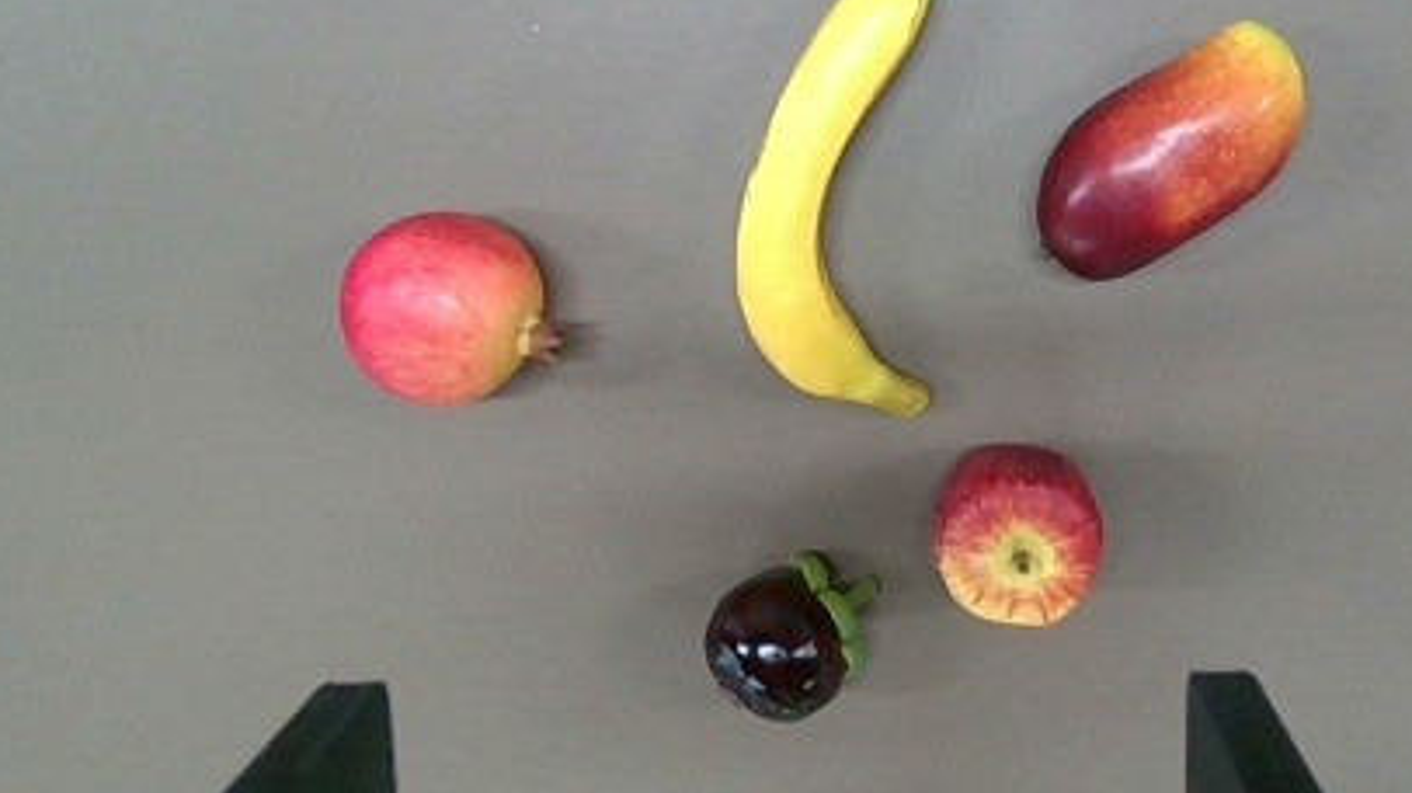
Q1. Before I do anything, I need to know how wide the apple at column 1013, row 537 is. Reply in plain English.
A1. The width across the apple at column 1013, row 537 works out to 0.066m.

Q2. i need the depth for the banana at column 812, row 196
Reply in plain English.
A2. The banana at column 812, row 196 appears at a camera distance of 0.540m.

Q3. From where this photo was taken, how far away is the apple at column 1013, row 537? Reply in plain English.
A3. The depth of the apple at column 1013, row 537 is 0.516m.

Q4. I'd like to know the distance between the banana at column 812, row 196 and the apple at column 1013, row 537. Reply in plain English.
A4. Between the banana at column 812, row 196 and the apple at column 1013, row 537, the distance is 0.154m.

